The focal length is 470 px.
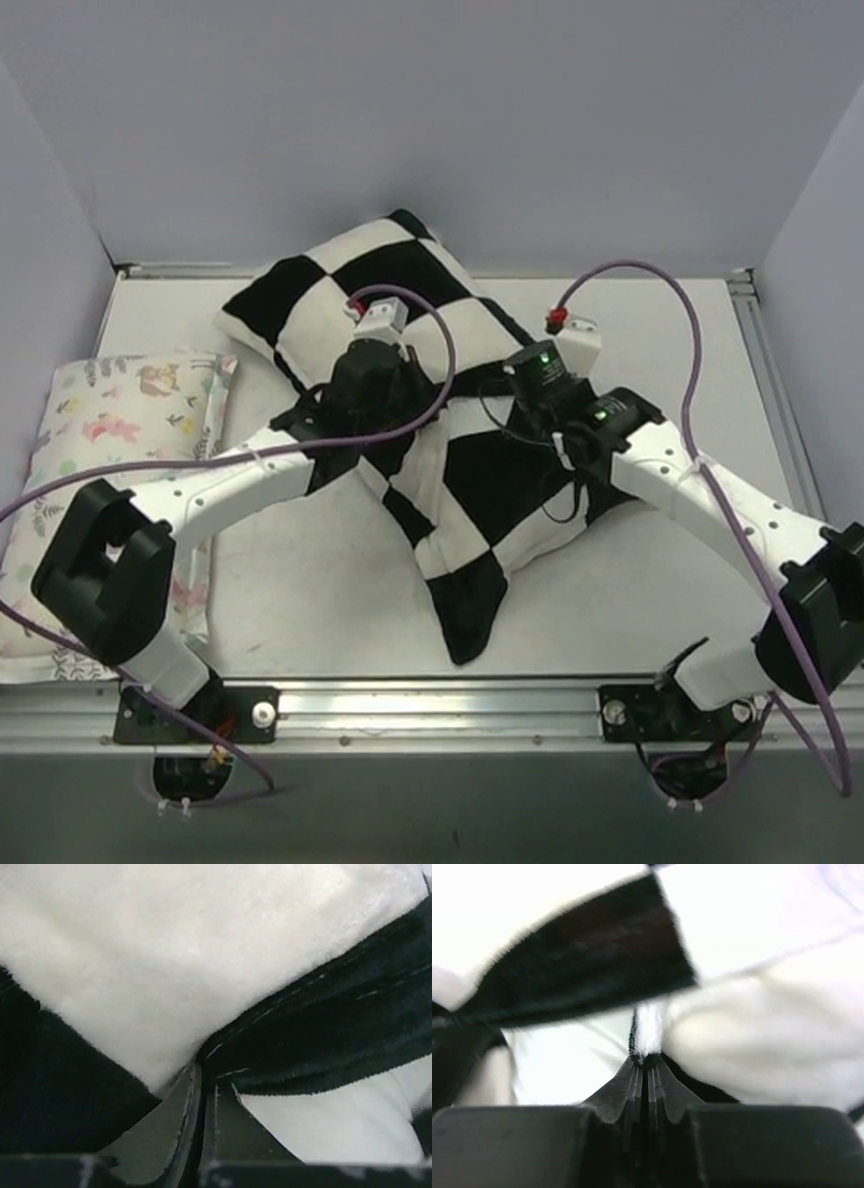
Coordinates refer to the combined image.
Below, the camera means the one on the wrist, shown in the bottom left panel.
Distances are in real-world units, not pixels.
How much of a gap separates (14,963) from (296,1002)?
83mm

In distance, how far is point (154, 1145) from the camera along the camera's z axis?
0.083 metres

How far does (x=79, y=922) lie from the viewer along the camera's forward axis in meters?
0.132

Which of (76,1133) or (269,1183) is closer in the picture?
(269,1183)

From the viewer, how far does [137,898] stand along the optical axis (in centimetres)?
13.2

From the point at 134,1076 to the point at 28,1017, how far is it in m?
0.035

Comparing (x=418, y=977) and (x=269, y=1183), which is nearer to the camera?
(x=269, y=1183)

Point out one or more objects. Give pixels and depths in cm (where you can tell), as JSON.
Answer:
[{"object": "checkerboard pillowcase", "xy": [147, 884], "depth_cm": 13.2}, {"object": "smooth white bulge", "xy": [355, 1127]}]

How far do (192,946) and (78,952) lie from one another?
32 millimetres

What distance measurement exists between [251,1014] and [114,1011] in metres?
0.040

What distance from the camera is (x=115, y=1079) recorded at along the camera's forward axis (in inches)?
5.58

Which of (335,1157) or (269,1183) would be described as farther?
(335,1157)

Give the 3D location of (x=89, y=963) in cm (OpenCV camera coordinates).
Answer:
(-3.6, -1.8, 13.4)

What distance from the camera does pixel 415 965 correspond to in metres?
0.156

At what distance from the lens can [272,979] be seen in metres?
0.138

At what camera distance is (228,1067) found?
5.39 inches

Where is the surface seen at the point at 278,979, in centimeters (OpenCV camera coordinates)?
(1.9, -1.4, 13.8)

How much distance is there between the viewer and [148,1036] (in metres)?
0.139
